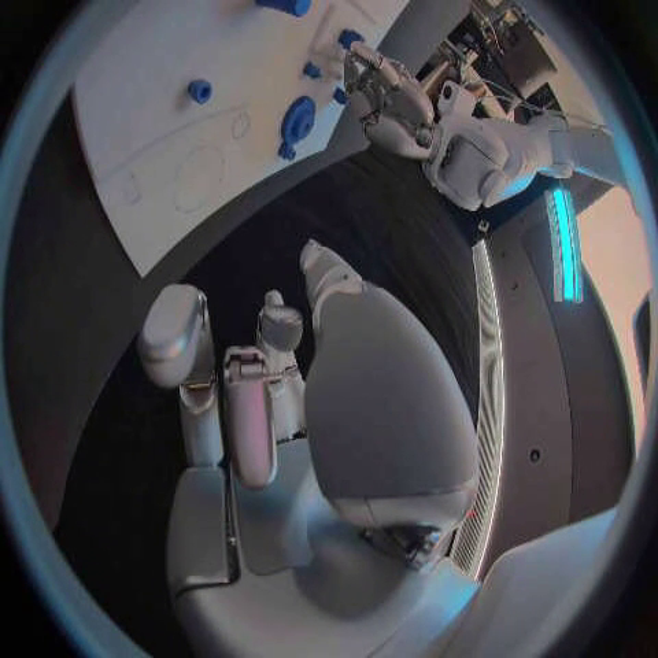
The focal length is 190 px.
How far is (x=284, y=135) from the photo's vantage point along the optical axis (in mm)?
195

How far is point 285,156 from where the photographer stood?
231 mm

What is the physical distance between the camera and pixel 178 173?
0.114m

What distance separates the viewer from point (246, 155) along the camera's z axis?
0.178 metres

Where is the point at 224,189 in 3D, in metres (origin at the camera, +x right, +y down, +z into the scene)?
(-0.124, -0.139, 0.187)

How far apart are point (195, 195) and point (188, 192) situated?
12 mm

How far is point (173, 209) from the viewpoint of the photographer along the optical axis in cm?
13.4

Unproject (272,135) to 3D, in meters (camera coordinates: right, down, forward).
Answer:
(-0.067, -0.204, 0.187)

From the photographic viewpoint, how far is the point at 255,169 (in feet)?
0.700

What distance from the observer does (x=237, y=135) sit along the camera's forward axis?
14.3cm

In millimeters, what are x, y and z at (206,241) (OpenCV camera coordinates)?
(-174, -103, 232)

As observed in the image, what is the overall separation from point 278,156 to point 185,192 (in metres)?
0.161

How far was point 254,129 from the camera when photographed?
6.15 inches

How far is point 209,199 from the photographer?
0.572 feet
